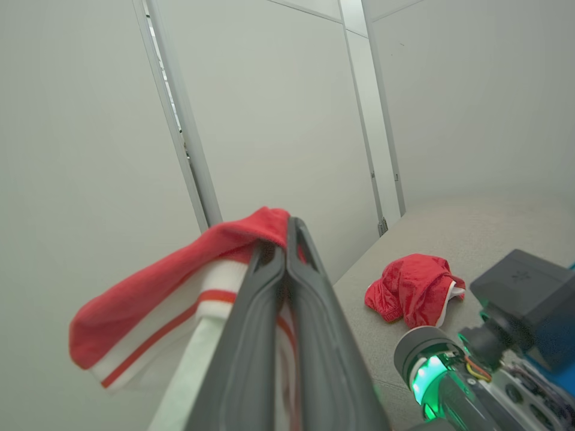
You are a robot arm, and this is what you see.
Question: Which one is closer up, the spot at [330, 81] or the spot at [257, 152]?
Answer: spot at [257, 152]

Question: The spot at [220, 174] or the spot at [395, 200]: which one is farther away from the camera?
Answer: spot at [395, 200]

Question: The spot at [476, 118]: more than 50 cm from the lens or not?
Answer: yes

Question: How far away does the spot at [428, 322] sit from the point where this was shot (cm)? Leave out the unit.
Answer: 47.2

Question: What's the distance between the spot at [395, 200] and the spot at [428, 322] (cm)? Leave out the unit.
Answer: 102.6

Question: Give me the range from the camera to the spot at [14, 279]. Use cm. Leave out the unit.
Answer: 47.2

